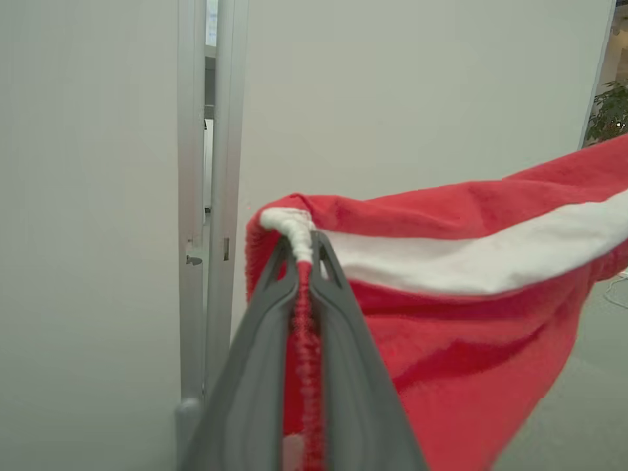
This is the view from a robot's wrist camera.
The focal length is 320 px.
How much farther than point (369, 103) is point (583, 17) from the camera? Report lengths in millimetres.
Something like 218 mm.

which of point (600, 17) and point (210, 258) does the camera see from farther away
The farther one is point (600, 17).

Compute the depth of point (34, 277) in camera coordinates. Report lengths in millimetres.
Somewhere near 339 mm.

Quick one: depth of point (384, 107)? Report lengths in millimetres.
Its depth is about 536 mm.

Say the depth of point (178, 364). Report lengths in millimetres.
Around 464 mm.

